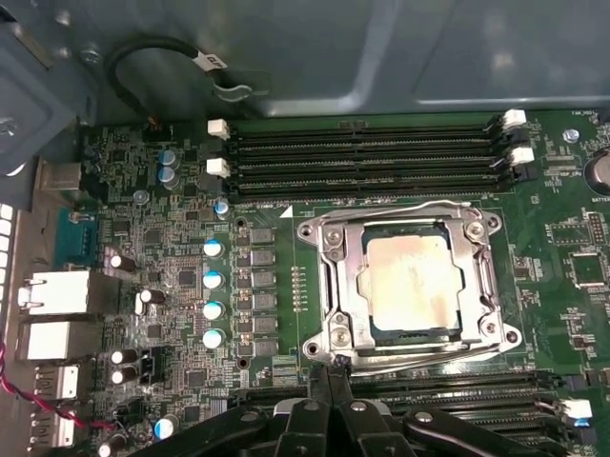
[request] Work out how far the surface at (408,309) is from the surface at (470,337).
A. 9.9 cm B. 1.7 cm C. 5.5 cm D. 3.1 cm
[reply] D.
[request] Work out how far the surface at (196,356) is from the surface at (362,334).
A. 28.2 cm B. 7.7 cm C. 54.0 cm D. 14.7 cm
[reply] B.
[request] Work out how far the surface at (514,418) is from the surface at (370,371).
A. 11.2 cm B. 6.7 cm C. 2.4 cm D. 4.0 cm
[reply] B.
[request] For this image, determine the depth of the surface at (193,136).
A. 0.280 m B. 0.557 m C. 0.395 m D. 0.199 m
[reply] D.
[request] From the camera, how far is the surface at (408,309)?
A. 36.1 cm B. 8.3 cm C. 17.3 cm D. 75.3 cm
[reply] C.
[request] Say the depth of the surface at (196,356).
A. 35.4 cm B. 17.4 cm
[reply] B.
